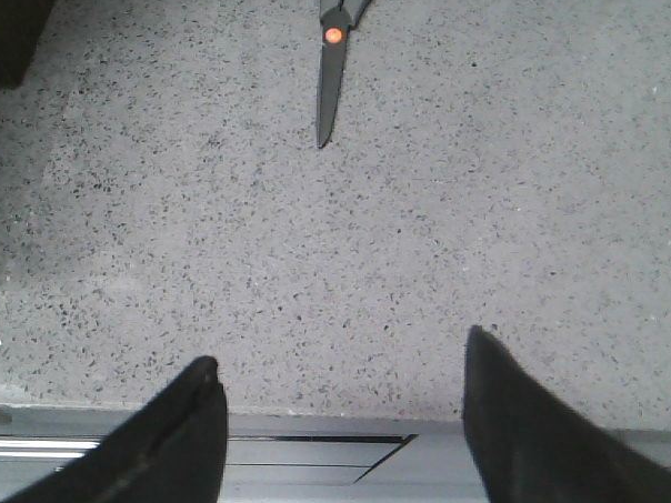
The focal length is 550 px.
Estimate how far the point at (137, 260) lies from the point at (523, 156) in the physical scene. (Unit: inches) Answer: That's roughly 9 in.
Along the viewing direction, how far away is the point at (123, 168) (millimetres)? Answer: Looks like 291 mm.
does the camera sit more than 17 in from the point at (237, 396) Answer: no
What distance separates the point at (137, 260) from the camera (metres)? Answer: 0.27 m.
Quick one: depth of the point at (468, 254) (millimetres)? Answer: It's about 283 mm away.
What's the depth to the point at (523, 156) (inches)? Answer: It's roughly 12 in from the lens.
